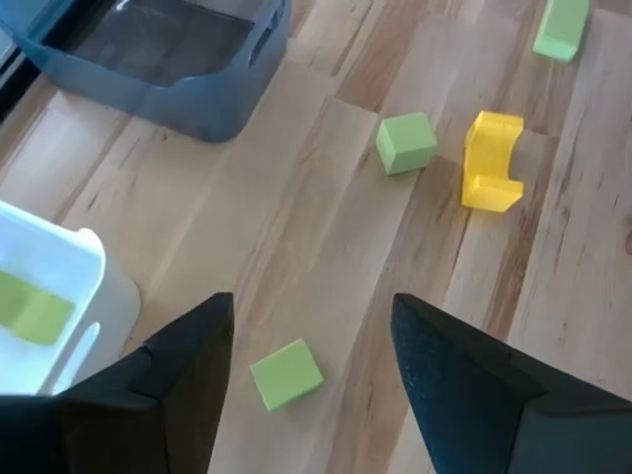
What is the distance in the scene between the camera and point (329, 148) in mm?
327

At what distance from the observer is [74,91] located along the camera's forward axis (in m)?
0.331

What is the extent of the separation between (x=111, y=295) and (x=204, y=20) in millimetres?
266

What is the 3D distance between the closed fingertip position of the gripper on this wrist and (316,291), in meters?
0.178

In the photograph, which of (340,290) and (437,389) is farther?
(340,290)

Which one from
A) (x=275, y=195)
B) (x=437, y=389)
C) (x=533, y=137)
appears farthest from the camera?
(x=533, y=137)

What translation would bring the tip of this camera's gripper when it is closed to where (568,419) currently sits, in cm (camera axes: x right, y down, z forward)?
(3.0, 0.3, -5.4)

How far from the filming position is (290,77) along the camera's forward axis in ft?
1.149

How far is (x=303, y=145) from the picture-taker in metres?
0.327

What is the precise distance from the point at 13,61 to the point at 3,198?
0.115 metres

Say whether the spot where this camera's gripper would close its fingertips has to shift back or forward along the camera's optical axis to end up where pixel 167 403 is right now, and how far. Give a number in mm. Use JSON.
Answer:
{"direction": "back", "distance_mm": 54}

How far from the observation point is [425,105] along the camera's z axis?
0.345 metres

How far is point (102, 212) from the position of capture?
0.299 m

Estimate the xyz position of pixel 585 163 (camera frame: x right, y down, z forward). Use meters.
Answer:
(0.198, -0.054, 0.331)

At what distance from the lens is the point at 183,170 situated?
1.032ft

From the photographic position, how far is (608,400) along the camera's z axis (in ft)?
0.210

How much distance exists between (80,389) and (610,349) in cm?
31.8

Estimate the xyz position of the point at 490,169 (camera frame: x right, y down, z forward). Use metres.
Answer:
(0.122, -0.048, 0.310)

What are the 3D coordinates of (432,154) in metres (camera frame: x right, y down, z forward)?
(0.081, -0.058, 0.306)

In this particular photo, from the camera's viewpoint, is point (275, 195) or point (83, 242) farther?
point (275, 195)

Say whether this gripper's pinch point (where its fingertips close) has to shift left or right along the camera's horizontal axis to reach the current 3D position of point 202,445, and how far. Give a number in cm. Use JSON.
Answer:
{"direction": "left", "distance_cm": 2.2}

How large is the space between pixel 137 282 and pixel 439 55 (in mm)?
299

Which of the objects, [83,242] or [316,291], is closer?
[83,242]

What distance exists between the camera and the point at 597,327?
0.942 feet

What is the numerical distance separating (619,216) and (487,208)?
0.309ft

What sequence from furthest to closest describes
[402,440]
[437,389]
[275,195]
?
1. [275,195]
2. [402,440]
3. [437,389]

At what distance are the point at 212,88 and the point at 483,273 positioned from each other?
0.216 meters
